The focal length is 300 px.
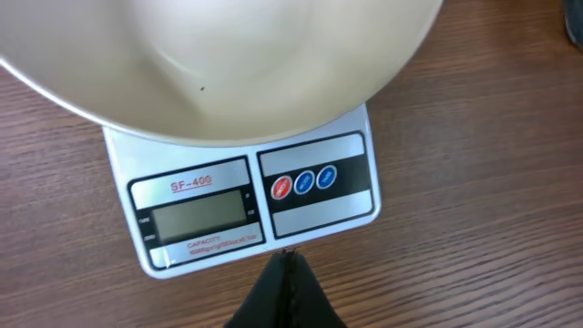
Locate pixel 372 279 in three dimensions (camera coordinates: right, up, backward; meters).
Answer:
(0.057, -0.082, -0.212)

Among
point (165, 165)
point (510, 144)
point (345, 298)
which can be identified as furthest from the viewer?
point (510, 144)

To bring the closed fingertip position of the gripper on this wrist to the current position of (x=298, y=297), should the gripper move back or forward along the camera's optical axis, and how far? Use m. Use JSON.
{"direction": "back", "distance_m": 0.029}

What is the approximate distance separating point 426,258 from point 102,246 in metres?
0.22

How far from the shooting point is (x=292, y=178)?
0.18 metres

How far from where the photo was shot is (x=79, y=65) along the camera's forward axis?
11.2 cm

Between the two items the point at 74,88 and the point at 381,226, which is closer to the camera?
the point at 74,88

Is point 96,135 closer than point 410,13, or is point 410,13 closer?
point 410,13

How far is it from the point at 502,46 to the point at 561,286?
0.20 metres

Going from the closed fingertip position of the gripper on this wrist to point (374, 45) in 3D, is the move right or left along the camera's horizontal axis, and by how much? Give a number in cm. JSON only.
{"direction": "right", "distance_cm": 3.5}

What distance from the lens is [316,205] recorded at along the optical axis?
18.5 cm

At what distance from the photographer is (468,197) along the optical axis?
0.22 m

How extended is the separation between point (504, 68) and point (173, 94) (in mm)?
242

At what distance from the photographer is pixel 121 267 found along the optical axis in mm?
182

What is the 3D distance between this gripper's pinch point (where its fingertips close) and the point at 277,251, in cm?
10.7

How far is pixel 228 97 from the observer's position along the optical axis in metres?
0.15

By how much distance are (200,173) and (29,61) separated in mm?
92

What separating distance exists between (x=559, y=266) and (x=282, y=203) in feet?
0.79

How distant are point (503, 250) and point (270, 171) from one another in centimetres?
19.8

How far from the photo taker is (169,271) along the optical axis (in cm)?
17.2

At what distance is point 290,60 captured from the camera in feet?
0.52

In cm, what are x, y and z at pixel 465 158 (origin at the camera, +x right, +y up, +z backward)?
(13.1, 0.4, -22.3)

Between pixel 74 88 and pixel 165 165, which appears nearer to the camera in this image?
pixel 74 88

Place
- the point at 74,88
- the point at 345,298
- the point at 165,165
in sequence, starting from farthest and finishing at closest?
the point at 345,298 > the point at 165,165 > the point at 74,88

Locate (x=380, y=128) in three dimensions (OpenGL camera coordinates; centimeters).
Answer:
(6.3, 2.6, -21.1)

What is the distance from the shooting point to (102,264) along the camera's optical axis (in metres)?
0.18

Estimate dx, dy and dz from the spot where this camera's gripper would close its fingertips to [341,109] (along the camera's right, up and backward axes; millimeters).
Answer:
(17, 52, -4)
